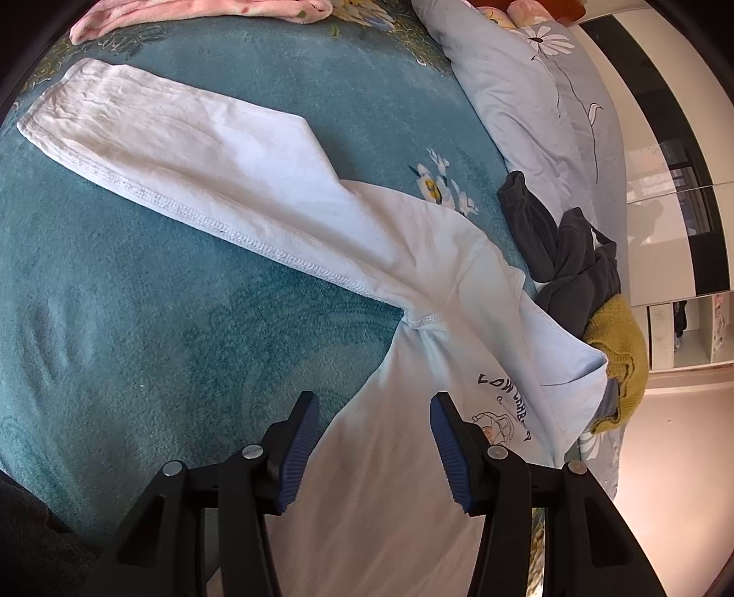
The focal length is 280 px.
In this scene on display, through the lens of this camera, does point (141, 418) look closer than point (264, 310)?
Yes

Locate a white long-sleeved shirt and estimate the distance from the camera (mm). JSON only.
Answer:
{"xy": [285, 183], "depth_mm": 151}

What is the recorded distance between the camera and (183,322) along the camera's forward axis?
0.392 feet

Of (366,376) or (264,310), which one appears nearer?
(264,310)

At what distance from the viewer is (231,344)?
13.3 cm

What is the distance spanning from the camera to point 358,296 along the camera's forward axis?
0.185m

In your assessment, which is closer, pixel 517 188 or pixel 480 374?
pixel 480 374

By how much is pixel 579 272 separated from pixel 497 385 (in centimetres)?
26.8

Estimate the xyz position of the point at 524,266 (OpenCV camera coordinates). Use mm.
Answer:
(210, -77, 341)

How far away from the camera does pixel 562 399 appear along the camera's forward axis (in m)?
0.272

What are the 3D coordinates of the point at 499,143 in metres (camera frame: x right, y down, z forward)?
(0.207, -0.289, 0.354)

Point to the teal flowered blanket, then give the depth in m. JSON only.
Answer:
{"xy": [137, 299], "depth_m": 0.105}

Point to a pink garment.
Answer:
(197, 14)

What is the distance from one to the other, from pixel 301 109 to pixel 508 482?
0.260m

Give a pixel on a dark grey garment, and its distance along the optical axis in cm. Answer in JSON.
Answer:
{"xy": [564, 248], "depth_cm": 35.3}

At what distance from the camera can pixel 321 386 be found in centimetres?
16.0

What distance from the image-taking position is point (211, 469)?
6.8 centimetres

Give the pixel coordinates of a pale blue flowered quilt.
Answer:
(542,101)

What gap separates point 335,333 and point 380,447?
0.080m

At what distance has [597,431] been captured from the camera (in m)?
0.360

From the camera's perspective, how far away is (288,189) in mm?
154

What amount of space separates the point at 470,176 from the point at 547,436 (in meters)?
0.336
